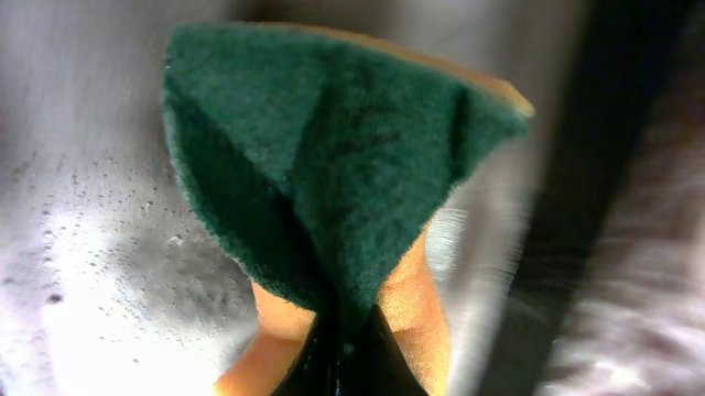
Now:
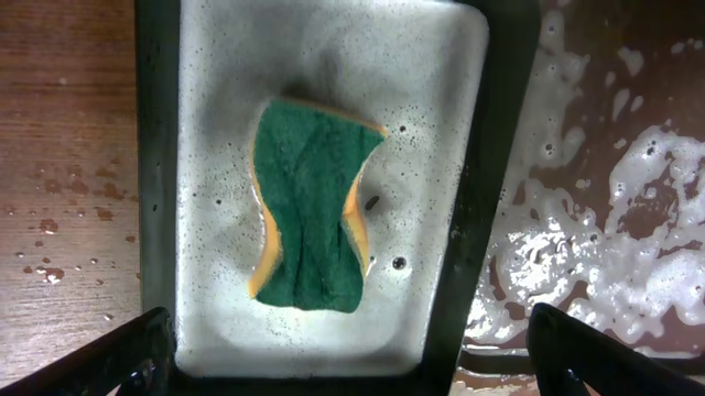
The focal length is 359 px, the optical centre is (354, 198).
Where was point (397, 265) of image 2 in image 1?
hidden
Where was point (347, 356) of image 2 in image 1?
out of view
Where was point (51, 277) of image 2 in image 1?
out of view
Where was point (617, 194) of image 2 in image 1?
out of view
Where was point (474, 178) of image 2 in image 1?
[548, 203]
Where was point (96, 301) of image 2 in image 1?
out of view
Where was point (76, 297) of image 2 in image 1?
out of view
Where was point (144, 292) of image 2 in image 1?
out of view
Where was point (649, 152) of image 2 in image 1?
out of view
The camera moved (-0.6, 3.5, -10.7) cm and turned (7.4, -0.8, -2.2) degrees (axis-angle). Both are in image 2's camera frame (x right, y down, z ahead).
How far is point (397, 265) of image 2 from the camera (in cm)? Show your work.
In image 1: hidden, so can't triangulate
Depth ≈ 24.5 cm
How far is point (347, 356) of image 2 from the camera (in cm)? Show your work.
In image 1: out of view, so can't triangulate
Depth ≈ 25.7 cm
